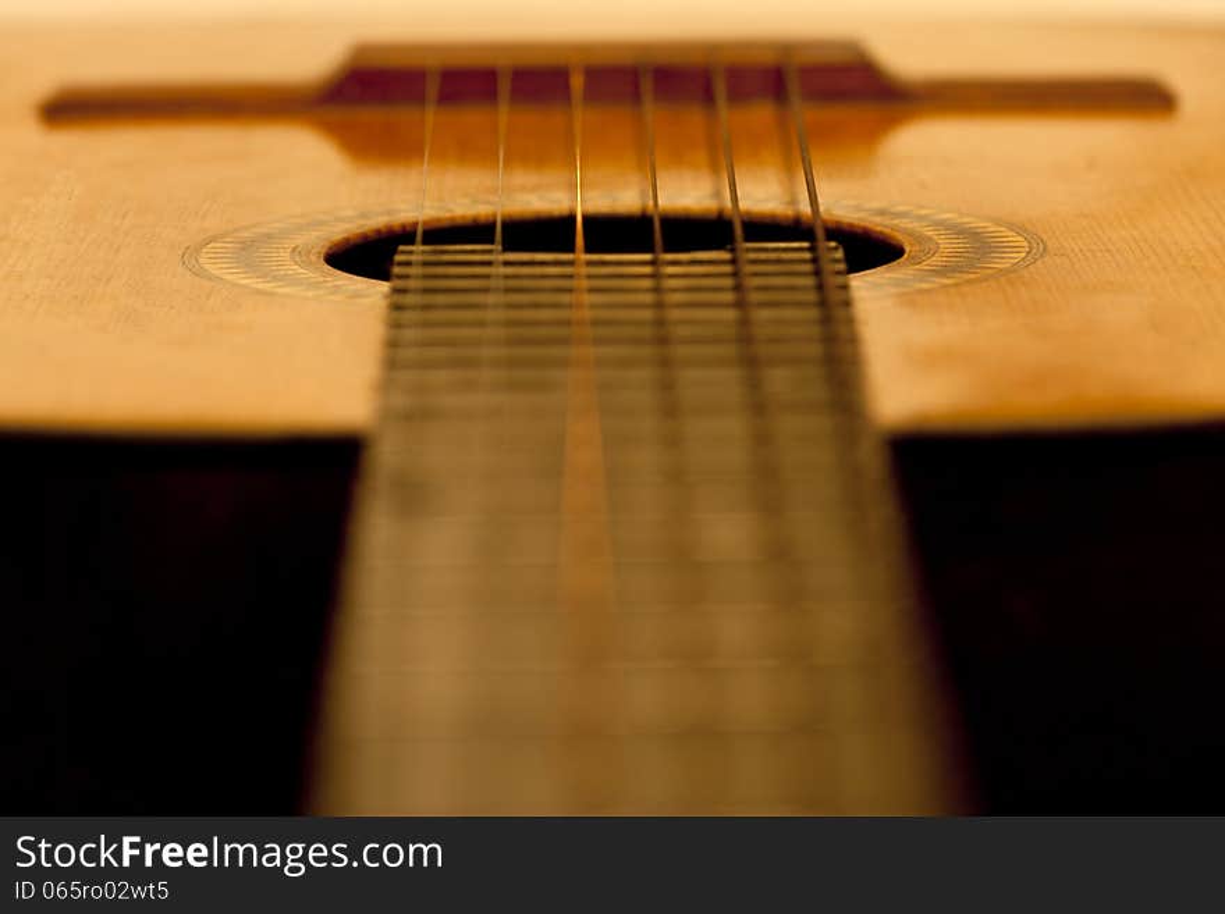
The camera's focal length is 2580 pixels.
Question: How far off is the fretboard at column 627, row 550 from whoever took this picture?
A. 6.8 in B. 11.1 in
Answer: B

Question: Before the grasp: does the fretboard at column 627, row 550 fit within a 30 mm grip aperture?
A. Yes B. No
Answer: B

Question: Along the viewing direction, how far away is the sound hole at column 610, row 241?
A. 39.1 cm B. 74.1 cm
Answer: A

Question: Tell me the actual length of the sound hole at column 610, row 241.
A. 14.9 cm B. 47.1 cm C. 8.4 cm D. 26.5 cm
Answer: C

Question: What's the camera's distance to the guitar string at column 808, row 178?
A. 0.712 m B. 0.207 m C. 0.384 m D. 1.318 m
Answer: C

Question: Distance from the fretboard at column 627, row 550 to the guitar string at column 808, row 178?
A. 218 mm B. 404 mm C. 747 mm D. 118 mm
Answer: D

